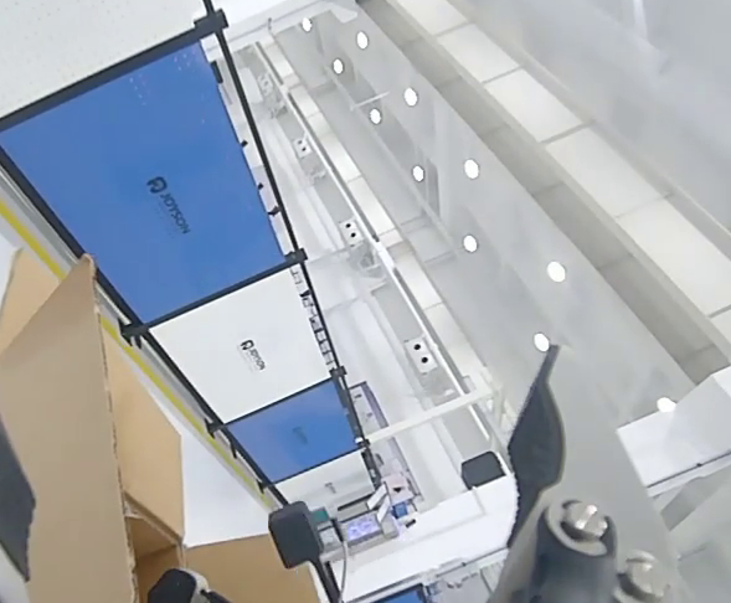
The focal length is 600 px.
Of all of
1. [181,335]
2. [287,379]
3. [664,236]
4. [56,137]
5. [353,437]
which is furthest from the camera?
[664,236]

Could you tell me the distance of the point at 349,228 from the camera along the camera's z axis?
10242mm

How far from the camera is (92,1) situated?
2.039 m

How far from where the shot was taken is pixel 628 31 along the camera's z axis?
8.673m

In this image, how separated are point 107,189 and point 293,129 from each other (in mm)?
8434

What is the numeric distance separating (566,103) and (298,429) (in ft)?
23.033

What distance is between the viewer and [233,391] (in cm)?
424.4

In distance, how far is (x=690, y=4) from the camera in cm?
791.0

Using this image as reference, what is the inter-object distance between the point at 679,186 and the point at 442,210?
381.8 centimetres

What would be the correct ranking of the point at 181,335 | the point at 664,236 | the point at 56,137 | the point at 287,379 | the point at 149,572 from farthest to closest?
1. the point at 664,236
2. the point at 287,379
3. the point at 181,335
4. the point at 56,137
5. the point at 149,572

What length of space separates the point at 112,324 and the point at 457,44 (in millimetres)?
8487

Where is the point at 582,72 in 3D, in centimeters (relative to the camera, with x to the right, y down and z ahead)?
(314.9, -337.2, 946.5)

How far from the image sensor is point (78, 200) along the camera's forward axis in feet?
8.554

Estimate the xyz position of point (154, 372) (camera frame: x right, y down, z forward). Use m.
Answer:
(-1.330, 0.454, 3.626)

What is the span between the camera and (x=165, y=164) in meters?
2.657

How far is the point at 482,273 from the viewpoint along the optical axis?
11.040 m

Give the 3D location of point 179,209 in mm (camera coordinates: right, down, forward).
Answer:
(-916, -468, 2874)

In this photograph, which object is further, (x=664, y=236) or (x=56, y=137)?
(x=664, y=236)

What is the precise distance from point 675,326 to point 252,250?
721.0 cm

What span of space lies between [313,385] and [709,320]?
5.749m

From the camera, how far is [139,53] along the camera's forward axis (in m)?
2.251

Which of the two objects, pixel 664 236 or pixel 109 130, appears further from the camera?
pixel 664 236
